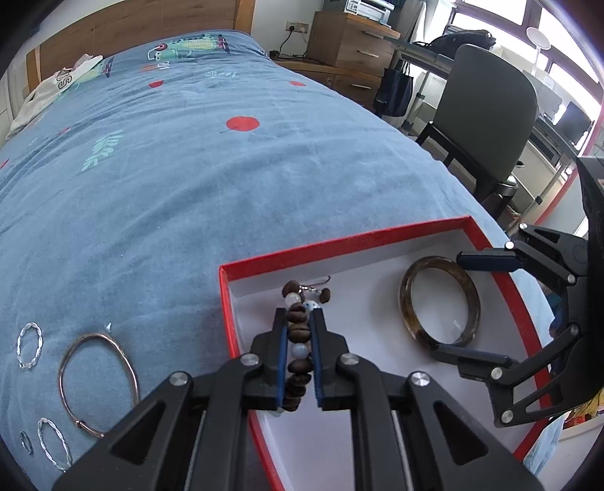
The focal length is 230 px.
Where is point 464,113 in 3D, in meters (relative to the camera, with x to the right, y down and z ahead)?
(0.620, -0.530, 0.584)

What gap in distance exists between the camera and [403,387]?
0.212 feet

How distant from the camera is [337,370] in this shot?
0.07m

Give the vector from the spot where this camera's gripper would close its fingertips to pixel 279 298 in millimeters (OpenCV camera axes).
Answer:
(-11, -9, 1)

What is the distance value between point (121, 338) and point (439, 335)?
210 mm

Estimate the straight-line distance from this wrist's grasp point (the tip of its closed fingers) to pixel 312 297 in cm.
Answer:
1.6

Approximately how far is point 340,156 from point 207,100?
26.4cm

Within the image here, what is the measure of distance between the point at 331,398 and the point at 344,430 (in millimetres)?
65

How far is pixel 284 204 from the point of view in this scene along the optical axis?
18.2 cm

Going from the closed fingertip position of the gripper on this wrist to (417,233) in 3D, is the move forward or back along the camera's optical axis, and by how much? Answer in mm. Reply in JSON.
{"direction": "forward", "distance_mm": 19}

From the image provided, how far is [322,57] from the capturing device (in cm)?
113.8

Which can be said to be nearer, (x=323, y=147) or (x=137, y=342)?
(x=137, y=342)

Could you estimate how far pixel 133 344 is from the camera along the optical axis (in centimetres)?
10.2

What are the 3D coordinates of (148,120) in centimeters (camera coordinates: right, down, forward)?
(-22.5, -20.2, 25.1)

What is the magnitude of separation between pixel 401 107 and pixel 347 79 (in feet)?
1.36

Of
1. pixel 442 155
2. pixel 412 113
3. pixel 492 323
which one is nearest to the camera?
pixel 492 323

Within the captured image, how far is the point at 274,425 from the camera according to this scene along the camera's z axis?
9.7 centimetres

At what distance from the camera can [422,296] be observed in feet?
0.50

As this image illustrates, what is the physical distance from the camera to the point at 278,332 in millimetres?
95

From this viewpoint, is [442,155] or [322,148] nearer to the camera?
[322,148]

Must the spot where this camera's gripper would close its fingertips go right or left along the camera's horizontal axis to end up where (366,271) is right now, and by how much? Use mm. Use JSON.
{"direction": "right", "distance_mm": 47}

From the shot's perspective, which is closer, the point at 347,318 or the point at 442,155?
the point at 347,318

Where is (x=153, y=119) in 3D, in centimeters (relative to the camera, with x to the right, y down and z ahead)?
(-21.7, -20.0, 25.2)

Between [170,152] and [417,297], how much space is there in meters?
0.27

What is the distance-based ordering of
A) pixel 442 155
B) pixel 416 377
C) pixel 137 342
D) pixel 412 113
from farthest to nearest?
pixel 412 113
pixel 442 155
pixel 137 342
pixel 416 377

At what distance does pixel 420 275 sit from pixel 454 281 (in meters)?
0.04

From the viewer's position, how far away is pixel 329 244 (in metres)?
0.12
